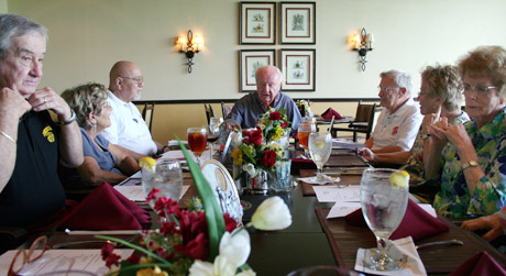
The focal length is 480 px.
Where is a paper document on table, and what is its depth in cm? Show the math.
Pixel: (140, 192)
Edges: (114, 188), (187, 189)
Size in pixels = sqrt((187 - 114)^2 + (189 - 188)^2) = 73 px
True size: about 20.2 cm
Distance = focal length * true size / size in pixels = 480 * 20.2 / 73 = 132.8 cm
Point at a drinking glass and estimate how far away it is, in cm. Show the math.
Pixel: (382, 212)
Edges: (381, 168), (384, 269)
Size in pixels = sqrt((384 - 381)^2 + (269 - 168)^2) = 101 px
True size: about 18.5 cm
Distance = focal length * true size / size in pixels = 480 * 18.5 / 101 = 87.9 cm
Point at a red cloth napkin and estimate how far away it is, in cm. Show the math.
Pixel: (408, 223)
Edges: (345, 218), (447, 225)
Size in pixels = sqrt((447 - 345)^2 + (225 - 218)^2) = 102 px
True size: about 21.2 cm
Distance = focal length * true size / size in pixels = 480 * 21.2 / 102 = 99.8 cm
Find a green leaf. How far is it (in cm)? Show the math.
Pixel: (208, 205)
Edges: (176, 135), (213, 262)
Size in pixels = sqrt((213 - 176)^2 + (262 - 135)^2) = 132 px
True size: about 17.4 cm
Distance = focal length * true size / size in pixels = 480 * 17.4 / 132 = 63.3 cm
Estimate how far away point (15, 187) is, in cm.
134.6
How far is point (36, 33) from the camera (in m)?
1.47
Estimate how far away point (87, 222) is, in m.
1.05
